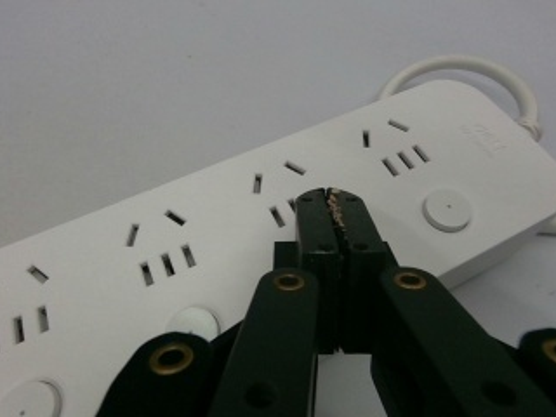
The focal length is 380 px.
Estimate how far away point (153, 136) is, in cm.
18.4
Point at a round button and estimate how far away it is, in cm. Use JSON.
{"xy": [447, 209], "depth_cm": 11.6}
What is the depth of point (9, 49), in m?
0.225
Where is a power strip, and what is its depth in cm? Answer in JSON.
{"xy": [46, 310], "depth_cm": 10.4}
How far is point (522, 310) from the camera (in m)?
0.138
